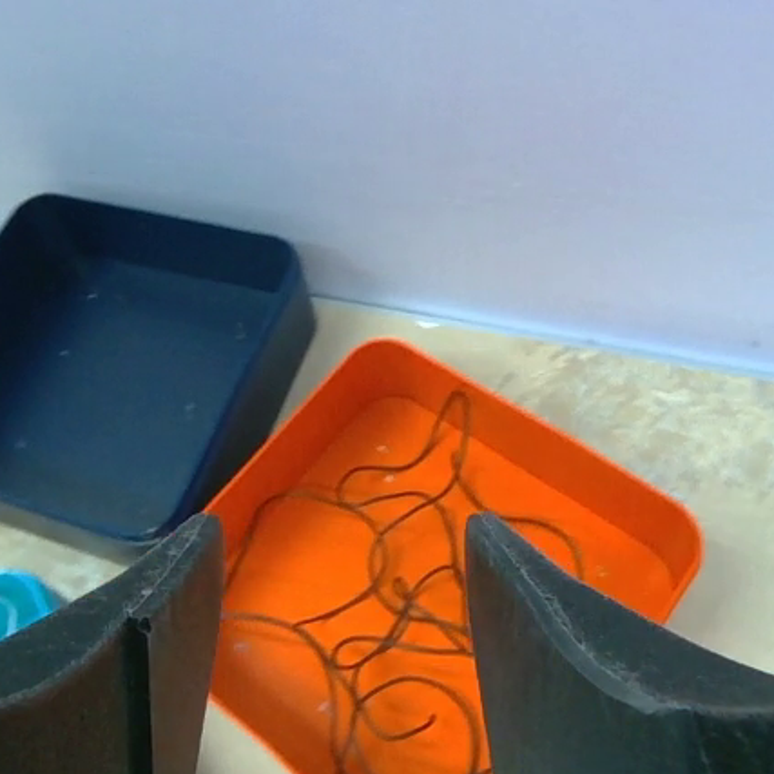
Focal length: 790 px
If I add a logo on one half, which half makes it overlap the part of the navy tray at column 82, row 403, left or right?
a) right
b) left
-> b) left
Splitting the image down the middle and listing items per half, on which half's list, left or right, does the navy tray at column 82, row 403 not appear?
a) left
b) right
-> b) right
